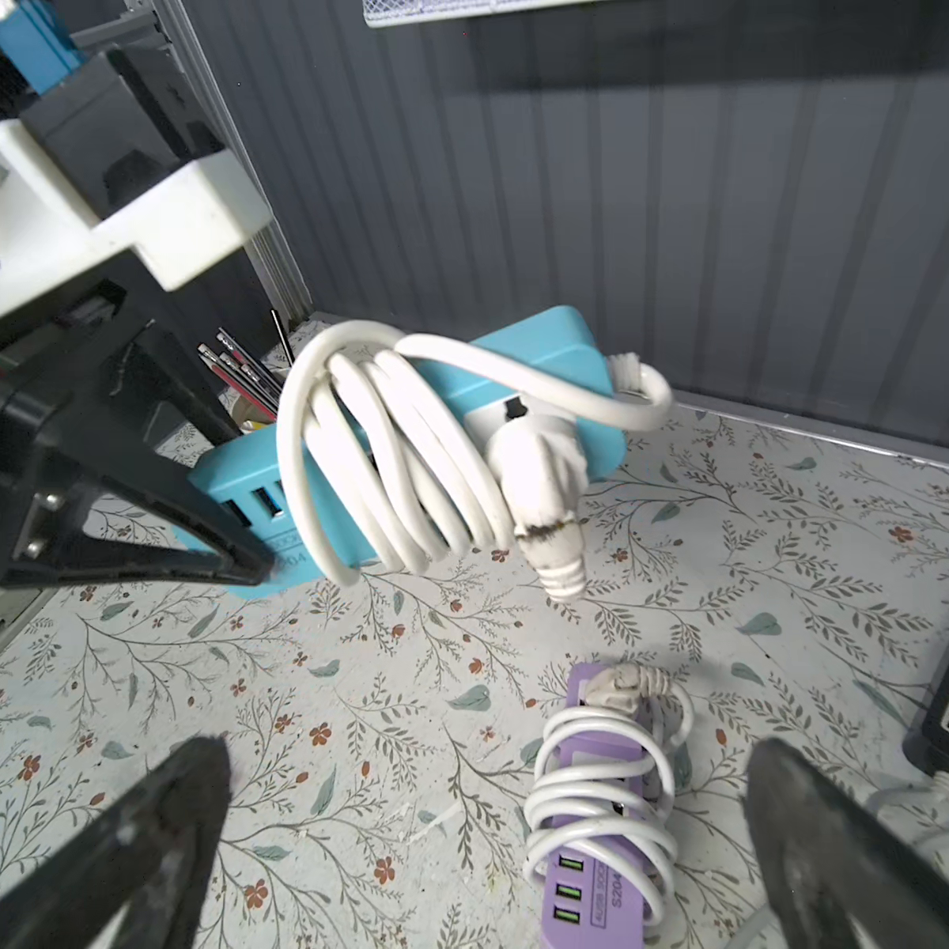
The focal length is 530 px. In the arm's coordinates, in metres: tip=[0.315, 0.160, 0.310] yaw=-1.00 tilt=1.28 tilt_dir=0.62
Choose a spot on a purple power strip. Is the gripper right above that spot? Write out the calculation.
Purple power strip: pixel (594, 896)
Spot straight below the gripper: below the picture
Offset right in the picture ≈ 0.011 m
Offset up in the picture ≈ 0.021 m
Picture right, in the arm's axes = (cos(yaw), sin(yaw)) = (cos(-1.00), sin(-1.00)) = (0.540, -0.841)
Picture up, in the arm's axes = (-sin(yaw), cos(yaw)) = (0.841, 0.540)
Move = offset right × picture right + offset up × picture up = 0.011 × (0.540, -0.841) + 0.021 × (0.841, 0.540) = (0.024, 0.002) m
Target = tip + move = (0.315, 0.160) + (0.024, 0.002) = (0.339, 0.162) m
Length of the move = √(0.024² + 0.002²) = 0.024 m
Lined up (within 0.02 m)? 0.024 ≥ 0.02, so no
